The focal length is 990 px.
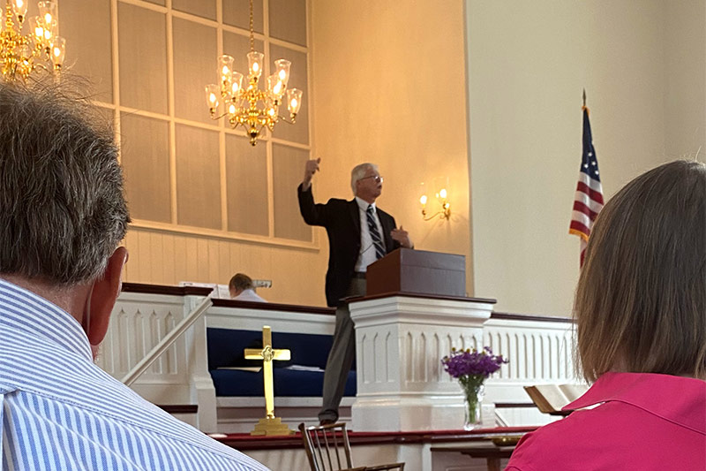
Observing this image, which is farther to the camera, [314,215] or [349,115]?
[349,115]

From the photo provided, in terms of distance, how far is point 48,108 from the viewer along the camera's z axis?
919 millimetres

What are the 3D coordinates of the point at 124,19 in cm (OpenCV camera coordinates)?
(-259, -245, 1129)

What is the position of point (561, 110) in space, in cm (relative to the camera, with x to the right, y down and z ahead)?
(240, -144, 1141)

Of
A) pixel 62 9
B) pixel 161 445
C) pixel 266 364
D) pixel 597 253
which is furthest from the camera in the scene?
pixel 62 9

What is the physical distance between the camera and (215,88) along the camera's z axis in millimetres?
10203

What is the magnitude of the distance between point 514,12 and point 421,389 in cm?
641

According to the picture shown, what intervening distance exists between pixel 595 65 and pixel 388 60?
2473 mm

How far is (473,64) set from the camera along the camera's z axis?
1080cm

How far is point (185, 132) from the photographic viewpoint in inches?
456

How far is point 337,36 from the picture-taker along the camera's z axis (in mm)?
12648

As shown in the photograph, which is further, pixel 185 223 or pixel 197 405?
pixel 185 223

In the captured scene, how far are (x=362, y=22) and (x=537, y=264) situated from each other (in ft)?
12.4

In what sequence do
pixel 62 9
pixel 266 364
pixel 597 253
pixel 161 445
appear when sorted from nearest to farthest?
pixel 161 445
pixel 597 253
pixel 266 364
pixel 62 9

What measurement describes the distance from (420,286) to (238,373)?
2.12 metres

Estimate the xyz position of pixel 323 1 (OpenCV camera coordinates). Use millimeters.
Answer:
(-384, -3039, 12914)

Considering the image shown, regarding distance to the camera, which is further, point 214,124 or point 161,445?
point 214,124

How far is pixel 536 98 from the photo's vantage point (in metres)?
11.3

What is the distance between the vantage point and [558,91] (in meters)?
11.5

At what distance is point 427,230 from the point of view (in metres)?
11.0

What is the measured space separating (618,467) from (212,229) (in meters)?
10.7

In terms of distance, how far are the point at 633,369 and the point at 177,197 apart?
10554 mm

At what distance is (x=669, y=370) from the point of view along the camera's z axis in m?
1.09
